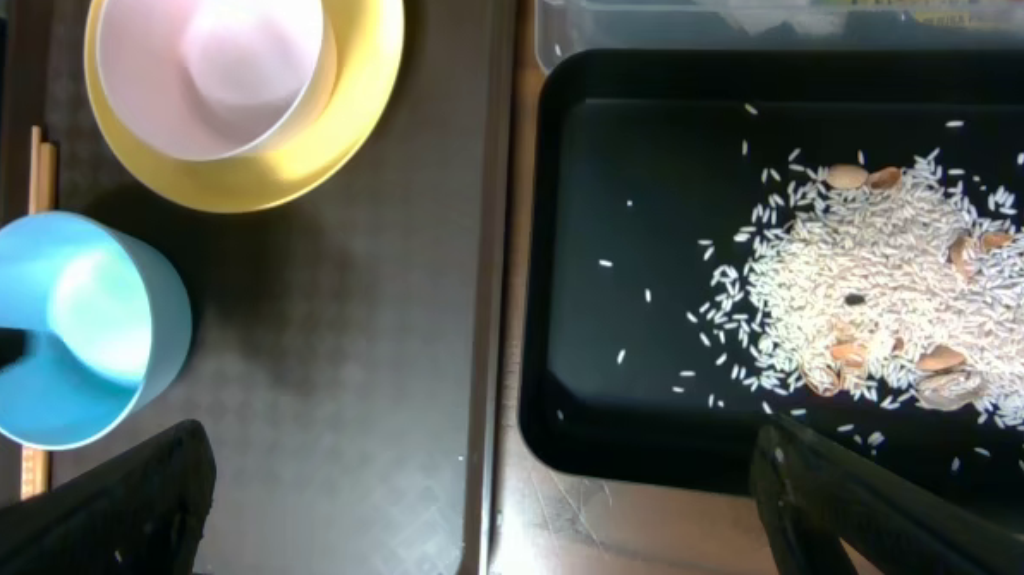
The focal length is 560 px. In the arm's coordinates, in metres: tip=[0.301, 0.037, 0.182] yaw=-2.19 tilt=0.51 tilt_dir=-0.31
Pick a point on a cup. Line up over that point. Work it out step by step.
Cup: pixel (69, 282)
Spot straight below the gripper: (533, 356)
Gap right in the image ≈ -0.272 m
Gap up in the image ≈ 0.036 m
Image right, in the arm's axes = (cos(yaw), sin(yaw)) = (cos(-2.19), sin(-2.19)) = (-0.580, -0.814)
Image up, in the arm's axes = (-sin(yaw), cos(yaw)) = (0.814, -0.580)
Move = gap right × image right + gap up × image up = -0.272 × (-0.580, -0.814) + 0.036 × (0.814, -0.580) = (0.187, 0.201) m
Goal = tip + move = (0.301, 0.037) + (0.187, 0.201) = (0.488, 0.238) m
Distance to move = √(0.187² + 0.201²) = 0.275 m
Lined up before moving (within 0.02 m)? 0.275 ≥ 0.02, so no
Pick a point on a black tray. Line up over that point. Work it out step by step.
Black tray: pixel (645, 122)
Spot straight below the gripper: (533, 356)
Gap right in the image ≈ 0.054 m
Gap up in the image ≈ 0.115 m
Image right, in the arm's axes = (cos(yaw), sin(yaw)) = (cos(-2.19), sin(-2.19)) = (-0.580, -0.814)
Image up, in the arm's axes = (-sin(yaw), cos(yaw)) = (0.814, -0.580)
Move = gap right × image right + gap up × image up = 0.054 × (-0.580, -0.814) + 0.115 × (0.814, -0.580) = (0.062, -0.111) m
Goal = tip + move = (0.301, 0.037) + (0.062, -0.111) = (0.363, -0.074) m
Distance to move = √(0.062² + (-0.111)²) = 0.127 m
Lined up before moving (within 0.02 m)? 0.127 ≥ 0.02, so no
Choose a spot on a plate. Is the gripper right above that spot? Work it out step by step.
Plate: pixel (244, 182)
Spot straight below the gripper: (533, 356)
Gap right in the image ≈ -0.158 m
Gap up in the image ≈ 0.090 m
Image right, in the arm's axes = (cos(yaw), sin(yaw)) = (cos(-2.19), sin(-2.19)) = (-0.580, -0.814)
Image up, in the arm's axes = (-sin(yaw), cos(yaw)) = (0.814, -0.580)
Move = gap right × image right + gap up × image up = -0.158 × (-0.580, -0.814) + 0.090 × (0.814, -0.580) = (0.165, 0.076) m
Goal = tip + move = (0.301, 0.037) + (0.165, 0.076) = (0.466, 0.113) m
Distance to move = √(0.165² + 0.076²) = 0.182 m
Lined up (within 0.02 m)? 0.182 ≥ 0.02, so no
